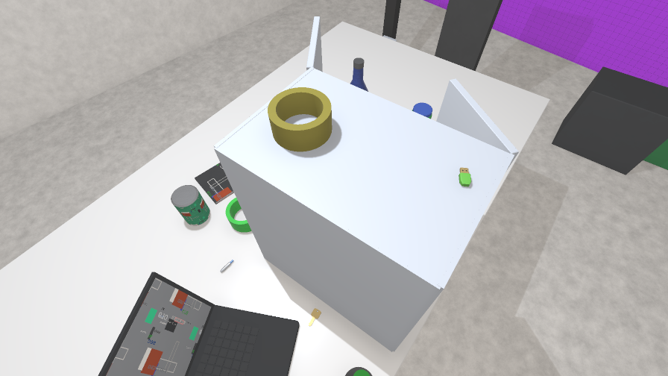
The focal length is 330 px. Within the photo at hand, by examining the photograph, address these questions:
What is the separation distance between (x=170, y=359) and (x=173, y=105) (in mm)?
2229

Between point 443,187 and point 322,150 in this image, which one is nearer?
point 443,187

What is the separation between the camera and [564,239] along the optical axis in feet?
5.954

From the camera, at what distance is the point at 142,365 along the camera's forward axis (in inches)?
25.19

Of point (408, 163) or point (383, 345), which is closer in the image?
point (408, 163)

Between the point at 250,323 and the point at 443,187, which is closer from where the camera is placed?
the point at 443,187

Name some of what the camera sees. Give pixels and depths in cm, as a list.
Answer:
- can (190, 204): 88.8 cm
- USB stick (464, 177): 49.1 cm

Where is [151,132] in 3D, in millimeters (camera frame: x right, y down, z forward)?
(-1293, -394, 2335)

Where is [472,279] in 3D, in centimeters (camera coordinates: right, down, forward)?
(71.0, 46.9, 169.1)

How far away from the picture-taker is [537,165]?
2117mm

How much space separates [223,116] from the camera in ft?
4.075

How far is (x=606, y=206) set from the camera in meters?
1.933

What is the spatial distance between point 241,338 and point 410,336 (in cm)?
40.3

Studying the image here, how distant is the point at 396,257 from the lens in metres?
0.428

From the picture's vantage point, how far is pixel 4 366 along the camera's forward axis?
0.763 meters

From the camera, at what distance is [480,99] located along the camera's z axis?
1.276 metres

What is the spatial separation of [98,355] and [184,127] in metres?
1.864

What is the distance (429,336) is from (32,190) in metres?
2.476
